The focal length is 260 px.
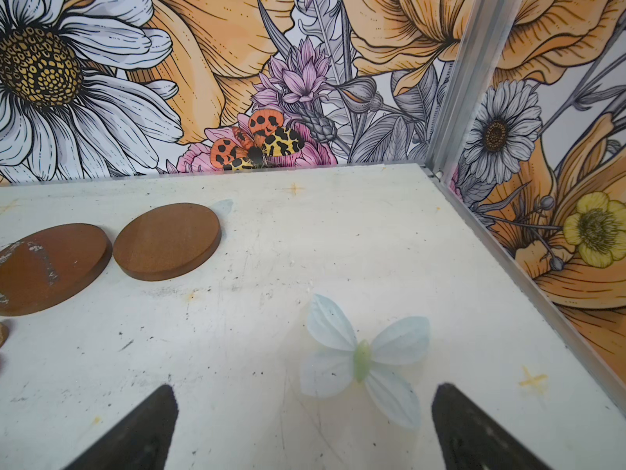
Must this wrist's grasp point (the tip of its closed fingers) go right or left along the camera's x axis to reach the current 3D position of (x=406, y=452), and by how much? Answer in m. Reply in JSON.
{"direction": "right", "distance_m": 0.063}

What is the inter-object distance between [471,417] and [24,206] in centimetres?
50.9

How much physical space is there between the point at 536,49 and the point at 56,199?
24.39 inches

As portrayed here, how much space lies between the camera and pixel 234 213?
33.5 cm

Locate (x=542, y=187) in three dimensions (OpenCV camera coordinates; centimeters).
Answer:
(26.2, -5.0, 31.3)

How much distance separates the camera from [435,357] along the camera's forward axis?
0.20m

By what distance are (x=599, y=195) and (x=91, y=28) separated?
57.0cm

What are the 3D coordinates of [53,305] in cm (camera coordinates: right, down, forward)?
(-23.3, 5.9, 22.5)

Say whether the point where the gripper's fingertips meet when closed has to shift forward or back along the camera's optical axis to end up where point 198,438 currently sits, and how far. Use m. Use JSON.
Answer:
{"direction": "forward", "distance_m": 0.069}

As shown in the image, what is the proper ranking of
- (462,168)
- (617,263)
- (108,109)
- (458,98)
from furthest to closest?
(462,168) → (458,98) → (108,109) → (617,263)

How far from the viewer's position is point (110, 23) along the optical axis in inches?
12.48

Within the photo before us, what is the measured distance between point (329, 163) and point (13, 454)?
45.7 centimetres

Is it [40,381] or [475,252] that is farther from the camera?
[475,252]

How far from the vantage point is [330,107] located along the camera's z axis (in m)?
0.41

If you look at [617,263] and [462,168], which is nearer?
[617,263]

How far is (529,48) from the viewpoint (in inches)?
12.71

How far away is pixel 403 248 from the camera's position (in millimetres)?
292

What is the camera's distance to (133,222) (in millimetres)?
302

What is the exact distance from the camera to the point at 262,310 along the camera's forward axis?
0.751 ft

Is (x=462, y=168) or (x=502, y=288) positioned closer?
(x=502, y=288)

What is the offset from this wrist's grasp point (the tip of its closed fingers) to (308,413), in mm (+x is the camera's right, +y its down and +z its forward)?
(1, 59, 82)

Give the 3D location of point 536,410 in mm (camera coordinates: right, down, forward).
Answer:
(154, 113, 180)

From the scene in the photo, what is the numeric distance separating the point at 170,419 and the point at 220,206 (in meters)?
0.28

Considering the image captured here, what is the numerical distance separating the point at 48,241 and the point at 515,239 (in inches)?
21.84

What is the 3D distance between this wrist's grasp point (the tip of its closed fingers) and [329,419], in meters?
0.10

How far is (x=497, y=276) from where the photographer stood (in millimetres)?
267

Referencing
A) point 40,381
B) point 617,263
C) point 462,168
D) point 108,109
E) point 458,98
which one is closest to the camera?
point 40,381
